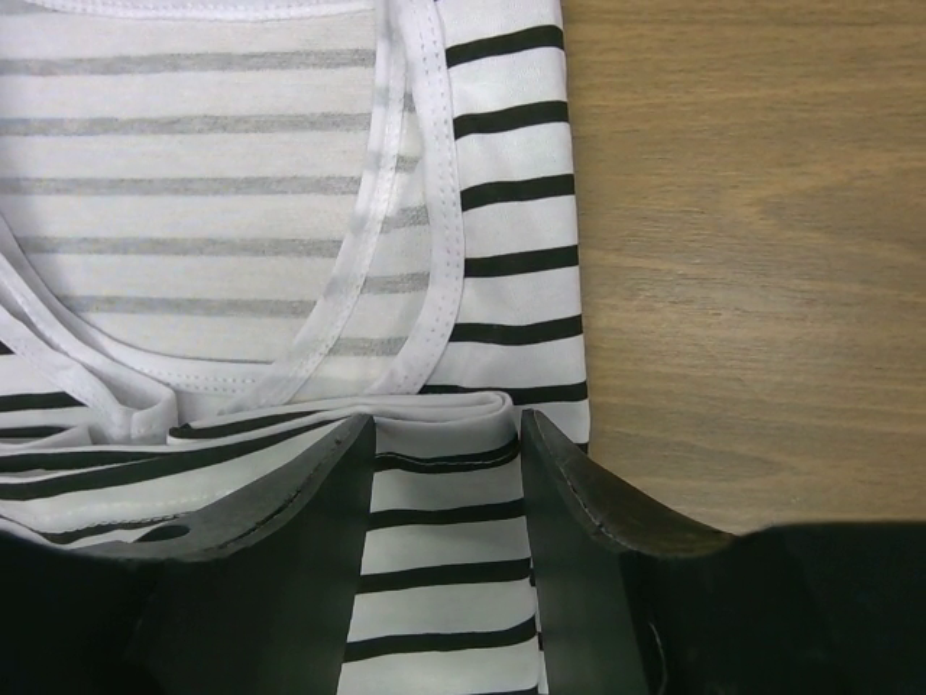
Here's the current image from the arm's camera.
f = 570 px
**Question:** Please estimate how far the striped fabric @ (442, 329) lies ahead of the gripper tips along its pointing axis. A rough figure will do.
**Answer:** About 28 millimetres.

**Question:** Is the neckline @ (255, 387) on the left or right of the gripper as seen in the photo?
**Answer:** Left.

**Question:** How far forward is the neckline @ (255, 387), measured from the fingertips along where the gripper points? A rough figure will do.
**Answer:** About 21 millimetres.

